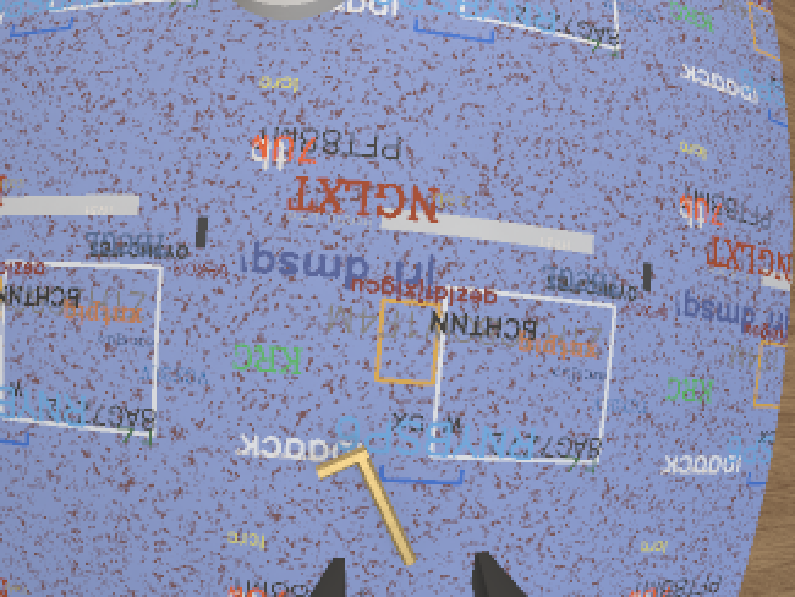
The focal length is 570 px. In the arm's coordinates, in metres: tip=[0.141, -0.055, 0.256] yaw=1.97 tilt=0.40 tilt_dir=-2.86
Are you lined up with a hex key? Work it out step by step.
Hex key: at (375, 493)
Where the gripper would land: (367, 425)
Error right in the image: about 0.003 m
Error up in the image: about -0.036 m
Image right, in the arm's axes = (cos(yaw), sin(yaw)) = (cos(1.97), sin(1.97)) = (-0.389, 0.921)
Image up, in the arm's axes = (-sin(yaw), cos(yaw)) = (-0.921, -0.389)
Move = error right * image right + error up * image up = 0.003 * (-0.389, 0.921) + (-0.036) * (-0.921, -0.389) = (0.032, 0.017) m
Target = tip + move = (0.141, -0.055) + (0.032, 0.017) = (0.173, -0.038) m
Distance to move = sqrt(0.032^2 + 0.017^2) = 0.036 m
Lined up (within 0.02 m)? 0.036 >= 0.02, so no
